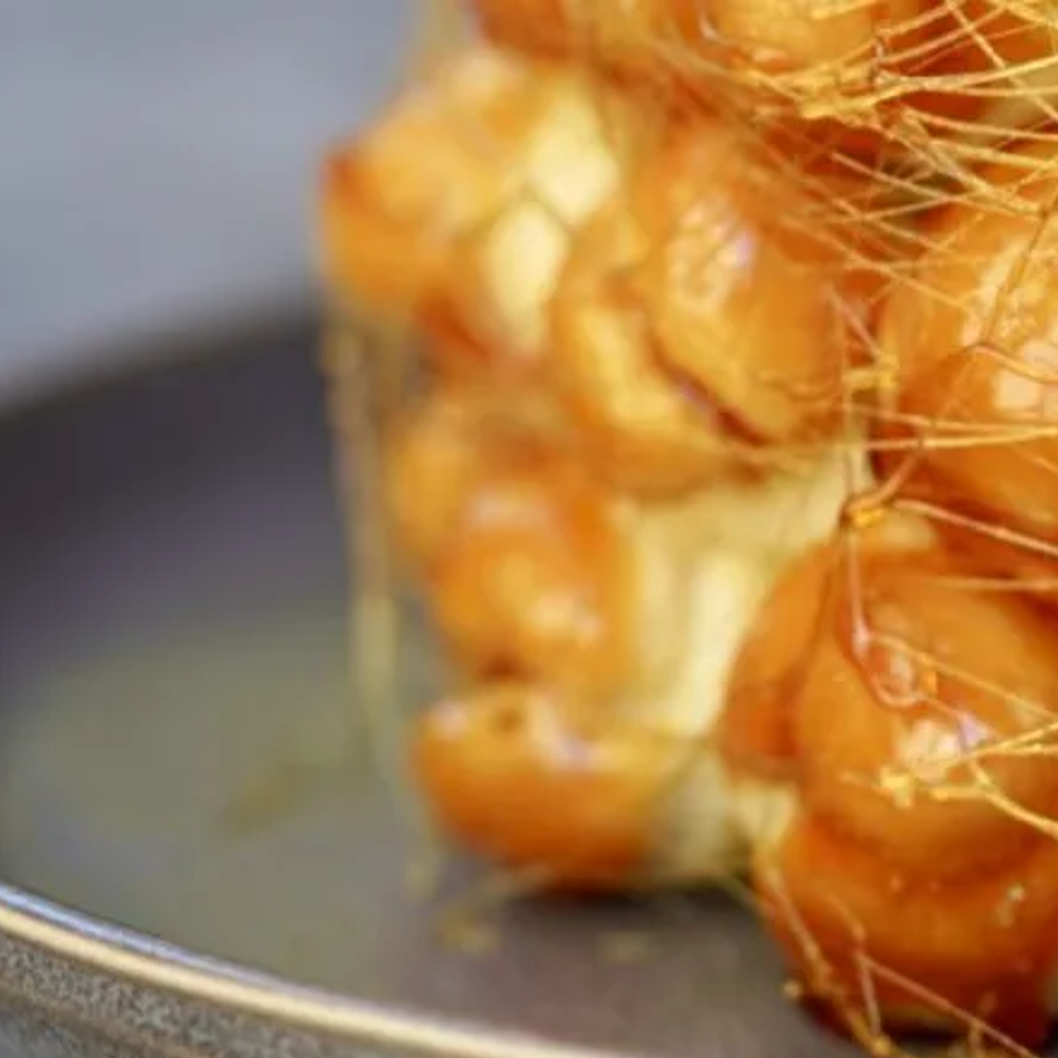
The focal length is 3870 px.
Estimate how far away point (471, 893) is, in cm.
40.4
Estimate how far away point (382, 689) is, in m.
0.469
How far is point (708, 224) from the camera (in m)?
0.350
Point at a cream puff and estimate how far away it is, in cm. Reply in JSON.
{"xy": [948, 788], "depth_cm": 32.7}
